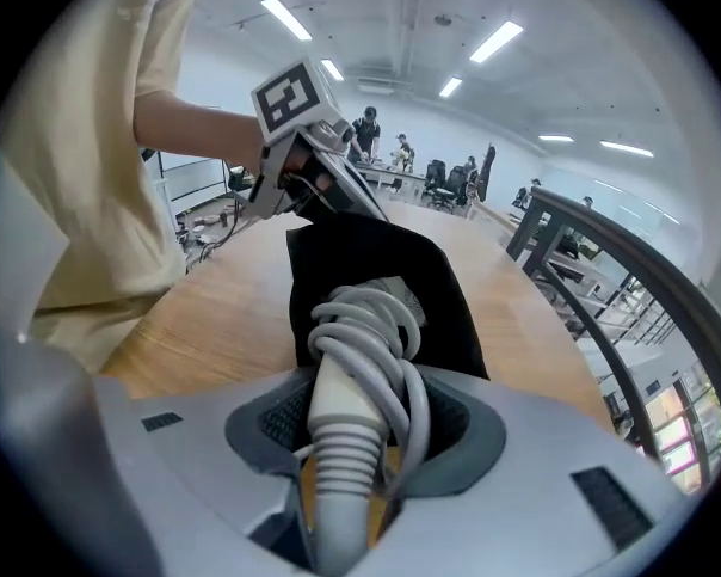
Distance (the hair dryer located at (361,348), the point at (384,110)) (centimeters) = 618
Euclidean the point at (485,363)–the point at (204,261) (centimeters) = 49
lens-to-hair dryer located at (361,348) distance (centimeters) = 10
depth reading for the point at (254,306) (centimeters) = 23
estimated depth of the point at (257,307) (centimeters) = 23
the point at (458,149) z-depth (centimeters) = 383
